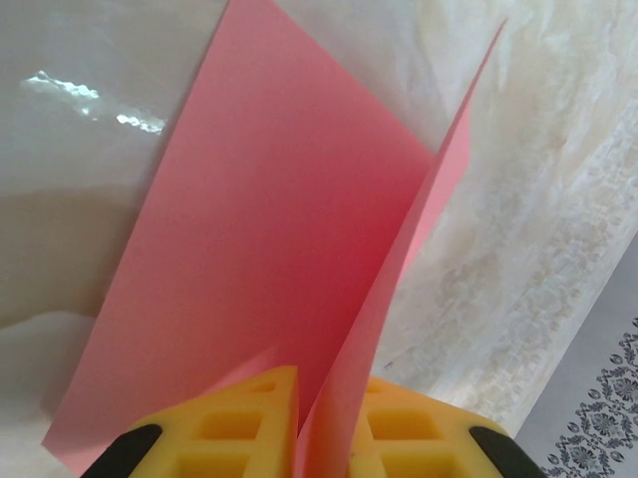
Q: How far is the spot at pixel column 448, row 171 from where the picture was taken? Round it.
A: It's roughly 14cm from the lens.
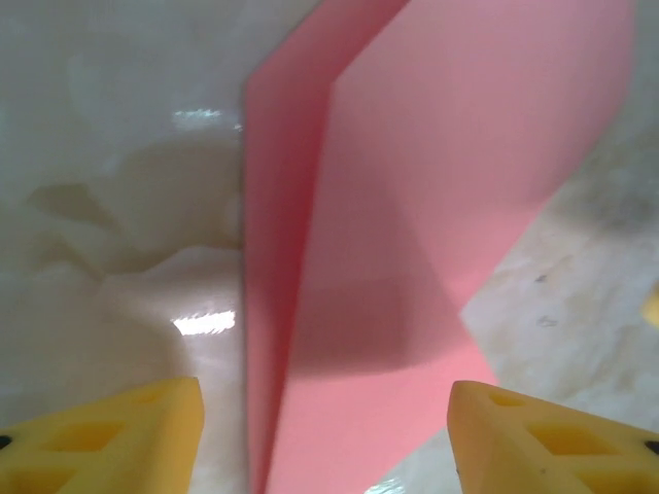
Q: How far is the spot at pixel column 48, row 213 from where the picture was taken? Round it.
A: It's roughly 8cm from the lens.
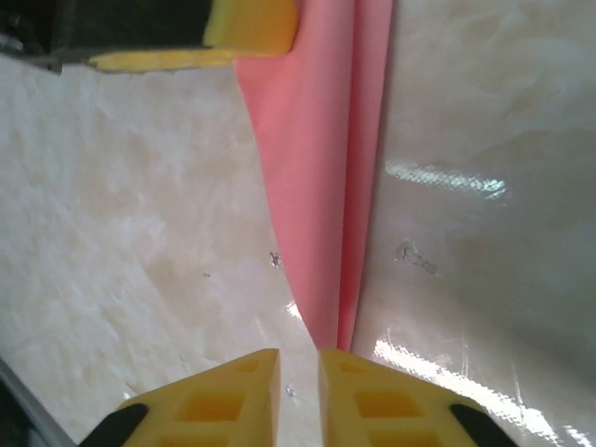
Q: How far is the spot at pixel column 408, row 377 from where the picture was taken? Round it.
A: It's roughly 7cm from the lens.
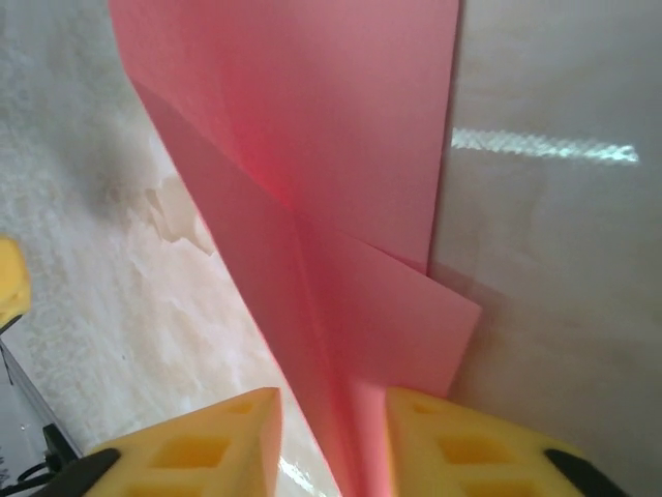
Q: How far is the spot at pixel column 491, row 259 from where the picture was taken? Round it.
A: It's roughly 8cm from the lens.
